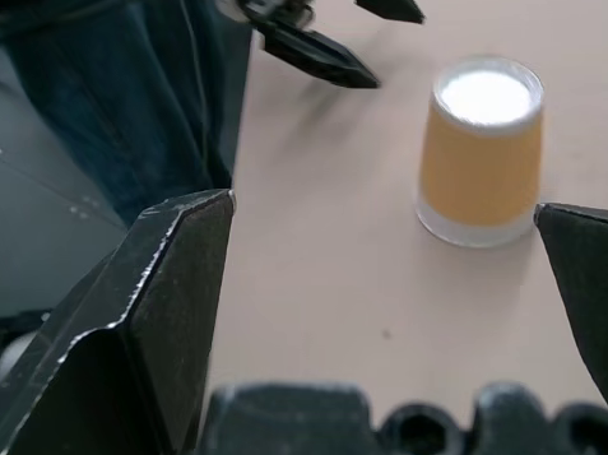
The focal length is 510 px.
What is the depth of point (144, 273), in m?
0.063
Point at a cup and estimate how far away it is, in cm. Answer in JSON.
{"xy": [479, 173], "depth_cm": 24.3}
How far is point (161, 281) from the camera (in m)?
0.065
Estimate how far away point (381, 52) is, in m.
0.405
